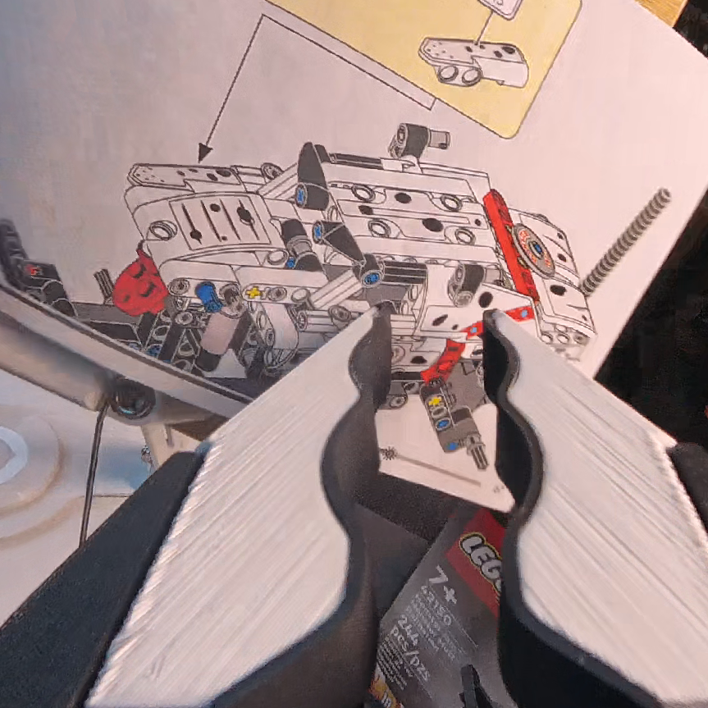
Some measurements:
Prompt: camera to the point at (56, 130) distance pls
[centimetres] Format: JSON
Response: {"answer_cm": 15.8}

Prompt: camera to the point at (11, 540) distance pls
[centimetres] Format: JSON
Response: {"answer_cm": 30.1}

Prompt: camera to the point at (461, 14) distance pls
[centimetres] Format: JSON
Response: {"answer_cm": 14.5}

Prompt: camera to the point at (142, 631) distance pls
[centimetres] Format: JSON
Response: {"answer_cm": 7.2}

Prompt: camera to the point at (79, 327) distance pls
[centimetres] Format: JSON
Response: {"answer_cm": 16.2}

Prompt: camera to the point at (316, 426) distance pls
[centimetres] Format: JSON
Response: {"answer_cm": 10.0}

